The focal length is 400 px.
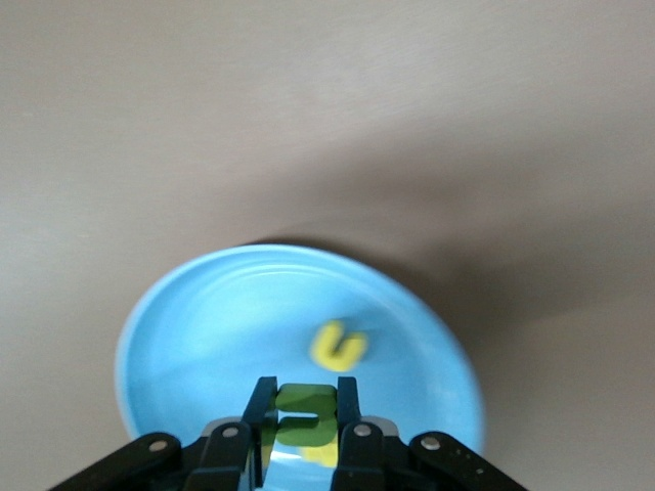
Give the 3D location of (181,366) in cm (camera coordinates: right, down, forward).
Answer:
(-8.7, 6.8, 22.9)

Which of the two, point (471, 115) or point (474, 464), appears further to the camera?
point (471, 115)

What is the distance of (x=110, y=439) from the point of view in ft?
0.889

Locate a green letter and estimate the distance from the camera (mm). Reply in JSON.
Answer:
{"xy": [308, 434], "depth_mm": 147}

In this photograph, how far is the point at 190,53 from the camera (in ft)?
0.613

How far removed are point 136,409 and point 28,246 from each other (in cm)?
11.7

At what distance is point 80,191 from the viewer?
0.218 m

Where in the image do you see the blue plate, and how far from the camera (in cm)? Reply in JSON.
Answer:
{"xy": [184, 318], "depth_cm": 21.9}

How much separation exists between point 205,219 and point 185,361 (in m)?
0.085

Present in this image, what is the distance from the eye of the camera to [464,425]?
198 millimetres

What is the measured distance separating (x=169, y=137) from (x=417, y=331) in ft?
0.515

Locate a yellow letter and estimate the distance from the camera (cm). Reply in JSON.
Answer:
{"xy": [339, 346], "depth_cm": 20.9}

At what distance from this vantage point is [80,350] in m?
0.252

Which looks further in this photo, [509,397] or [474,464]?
[509,397]

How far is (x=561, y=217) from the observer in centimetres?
18.1

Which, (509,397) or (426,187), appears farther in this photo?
(509,397)

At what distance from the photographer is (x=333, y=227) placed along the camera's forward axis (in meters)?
0.200

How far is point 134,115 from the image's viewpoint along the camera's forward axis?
20.0 centimetres

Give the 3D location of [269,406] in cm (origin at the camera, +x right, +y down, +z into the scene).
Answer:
(-2.2, 5.6, 14.1)

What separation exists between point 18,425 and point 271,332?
21.6 cm
